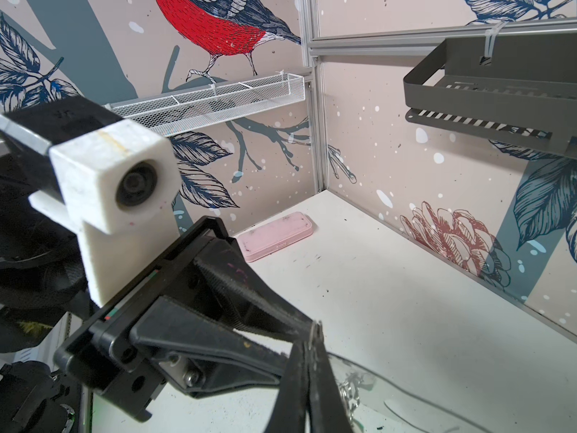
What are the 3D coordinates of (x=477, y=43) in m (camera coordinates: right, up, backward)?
(0.282, 0.241, -0.337)

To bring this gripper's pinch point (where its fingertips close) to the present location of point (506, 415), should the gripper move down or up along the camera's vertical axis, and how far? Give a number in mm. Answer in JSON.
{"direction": "down", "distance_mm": 217}

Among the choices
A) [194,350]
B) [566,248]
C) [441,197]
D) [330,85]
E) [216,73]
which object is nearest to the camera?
[194,350]

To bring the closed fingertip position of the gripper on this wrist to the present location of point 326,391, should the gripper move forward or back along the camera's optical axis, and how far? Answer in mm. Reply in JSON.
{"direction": "back", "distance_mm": 27}

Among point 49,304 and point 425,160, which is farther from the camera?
point 425,160

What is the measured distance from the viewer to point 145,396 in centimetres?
14.4

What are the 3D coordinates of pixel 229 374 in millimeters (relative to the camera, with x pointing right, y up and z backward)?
(-32, -82, -140)

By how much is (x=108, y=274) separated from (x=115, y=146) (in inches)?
2.50

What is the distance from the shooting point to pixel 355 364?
41.3 cm

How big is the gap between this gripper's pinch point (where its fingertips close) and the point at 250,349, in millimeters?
32

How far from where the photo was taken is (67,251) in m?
0.161

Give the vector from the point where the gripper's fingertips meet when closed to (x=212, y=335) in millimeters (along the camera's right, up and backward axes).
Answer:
(-43, -2, -22)

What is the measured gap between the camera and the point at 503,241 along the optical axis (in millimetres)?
458

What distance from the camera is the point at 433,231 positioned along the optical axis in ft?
1.930

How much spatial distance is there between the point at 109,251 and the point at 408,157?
61.3 cm

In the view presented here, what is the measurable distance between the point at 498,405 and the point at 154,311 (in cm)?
48.3

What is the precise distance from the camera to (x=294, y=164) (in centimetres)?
83.6

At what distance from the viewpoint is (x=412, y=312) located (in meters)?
0.468

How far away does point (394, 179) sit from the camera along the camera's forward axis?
0.637 m

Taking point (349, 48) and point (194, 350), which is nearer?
point (194, 350)

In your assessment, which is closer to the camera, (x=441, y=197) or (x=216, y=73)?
(x=441, y=197)

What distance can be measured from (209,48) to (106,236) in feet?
1.991

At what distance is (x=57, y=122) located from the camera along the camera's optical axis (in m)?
0.088

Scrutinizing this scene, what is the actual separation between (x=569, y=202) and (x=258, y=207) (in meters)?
0.730

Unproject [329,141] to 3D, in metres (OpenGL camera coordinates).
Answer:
(0.143, 0.236, -0.807)

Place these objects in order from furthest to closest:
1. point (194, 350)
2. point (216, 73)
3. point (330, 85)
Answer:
point (330, 85) → point (216, 73) → point (194, 350)

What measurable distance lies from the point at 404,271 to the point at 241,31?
66.2 centimetres
